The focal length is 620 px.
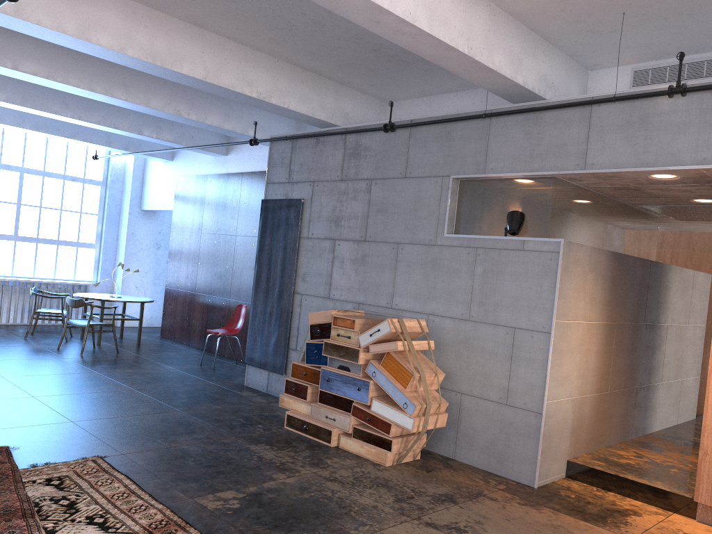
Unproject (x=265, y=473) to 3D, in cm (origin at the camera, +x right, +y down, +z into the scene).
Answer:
(-93, 155, 493)

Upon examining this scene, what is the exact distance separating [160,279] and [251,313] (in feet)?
20.3

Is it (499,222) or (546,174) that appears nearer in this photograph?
(546,174)

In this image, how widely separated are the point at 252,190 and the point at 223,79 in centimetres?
384

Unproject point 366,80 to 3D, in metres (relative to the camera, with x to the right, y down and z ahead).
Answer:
(-0.19, -2.39, 7.36)

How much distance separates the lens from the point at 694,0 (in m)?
4.61

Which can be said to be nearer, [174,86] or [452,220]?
[452,220]

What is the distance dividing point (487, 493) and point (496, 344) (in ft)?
4.31

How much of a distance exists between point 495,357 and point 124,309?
809cm

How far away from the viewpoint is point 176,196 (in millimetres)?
11951

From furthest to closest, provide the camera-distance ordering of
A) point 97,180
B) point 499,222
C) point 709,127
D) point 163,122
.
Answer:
1. point 97,180
2. point 163,122
3. point 499,222
4. point 709,127

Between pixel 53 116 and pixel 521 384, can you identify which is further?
pixel 53 116

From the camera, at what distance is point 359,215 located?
6.97 m

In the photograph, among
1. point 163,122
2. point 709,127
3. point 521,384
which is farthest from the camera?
point 163,122

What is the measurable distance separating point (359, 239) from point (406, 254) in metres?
0.74

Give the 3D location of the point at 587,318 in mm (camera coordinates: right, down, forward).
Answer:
(1904, 356, 5720)

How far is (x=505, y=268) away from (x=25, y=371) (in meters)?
6.11

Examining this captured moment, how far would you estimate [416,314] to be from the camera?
6.30 meters

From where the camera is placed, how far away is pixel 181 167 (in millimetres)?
11957

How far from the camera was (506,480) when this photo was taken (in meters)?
5.41

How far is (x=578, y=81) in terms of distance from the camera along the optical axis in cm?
615

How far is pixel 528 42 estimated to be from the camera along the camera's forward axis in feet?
17.9

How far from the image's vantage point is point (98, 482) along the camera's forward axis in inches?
170
